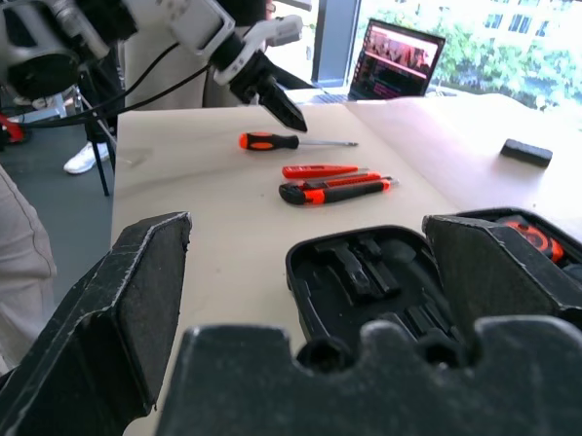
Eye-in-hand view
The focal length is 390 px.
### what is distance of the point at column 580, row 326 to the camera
5.7 cm.

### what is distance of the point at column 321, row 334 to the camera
27.0 cm.

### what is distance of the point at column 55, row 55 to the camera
32.2 cm.

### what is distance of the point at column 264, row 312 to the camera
30.4 cm.

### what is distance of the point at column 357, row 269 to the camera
32.6 cm.

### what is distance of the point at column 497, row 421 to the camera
4.3 cm.

